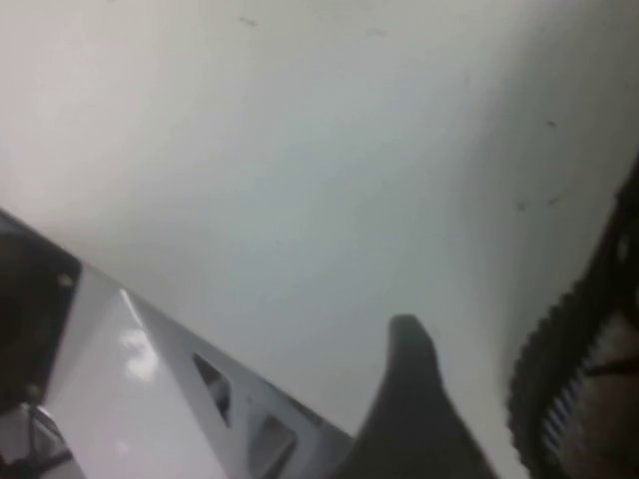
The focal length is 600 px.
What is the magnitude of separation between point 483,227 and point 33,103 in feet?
0.834

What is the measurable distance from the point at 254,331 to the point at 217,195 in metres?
0.068

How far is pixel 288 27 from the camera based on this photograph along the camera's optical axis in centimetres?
26.0

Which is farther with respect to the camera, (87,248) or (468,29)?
(87,248)

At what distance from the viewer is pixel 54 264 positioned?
1.025ft

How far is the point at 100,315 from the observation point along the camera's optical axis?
1.095 ft

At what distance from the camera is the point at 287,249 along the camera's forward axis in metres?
0.274

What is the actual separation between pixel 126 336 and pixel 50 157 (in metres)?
0.108

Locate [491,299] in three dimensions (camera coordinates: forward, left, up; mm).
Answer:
(234, -70, -21)

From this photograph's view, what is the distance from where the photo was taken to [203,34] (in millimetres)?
280

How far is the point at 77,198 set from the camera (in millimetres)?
331

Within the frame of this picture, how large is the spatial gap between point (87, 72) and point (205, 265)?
0.120 metres

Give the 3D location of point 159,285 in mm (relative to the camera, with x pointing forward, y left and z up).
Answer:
(312, 79, -21)

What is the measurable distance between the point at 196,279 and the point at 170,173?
55 millimetres

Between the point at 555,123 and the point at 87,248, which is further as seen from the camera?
the point at 87,248

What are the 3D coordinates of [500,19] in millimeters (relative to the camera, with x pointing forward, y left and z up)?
(221, -69, 83)

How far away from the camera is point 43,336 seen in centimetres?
30.4

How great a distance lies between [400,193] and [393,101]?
0.121 ft

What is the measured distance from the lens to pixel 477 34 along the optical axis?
22.6 cm

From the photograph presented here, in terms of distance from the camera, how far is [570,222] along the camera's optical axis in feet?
0.714

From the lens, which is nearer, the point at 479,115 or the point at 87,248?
the point at 479,115
